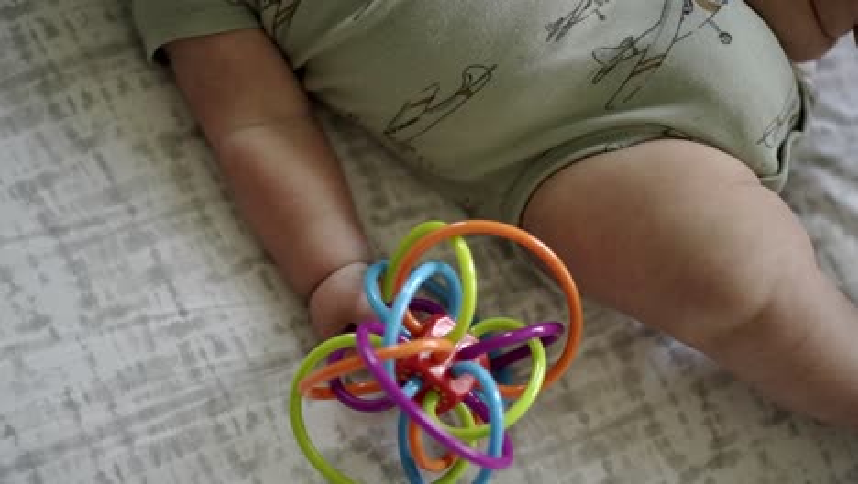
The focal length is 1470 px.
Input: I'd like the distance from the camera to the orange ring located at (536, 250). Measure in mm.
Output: about 576 millimeters
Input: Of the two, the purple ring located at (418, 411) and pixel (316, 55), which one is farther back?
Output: pixel (316, 55)
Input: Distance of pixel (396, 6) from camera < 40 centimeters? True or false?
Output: false
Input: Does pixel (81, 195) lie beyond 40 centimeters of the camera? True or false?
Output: true
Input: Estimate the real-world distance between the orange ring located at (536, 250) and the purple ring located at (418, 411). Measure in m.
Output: about 0.080 meters
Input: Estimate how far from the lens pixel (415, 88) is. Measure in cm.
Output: about 72.3 centimeters
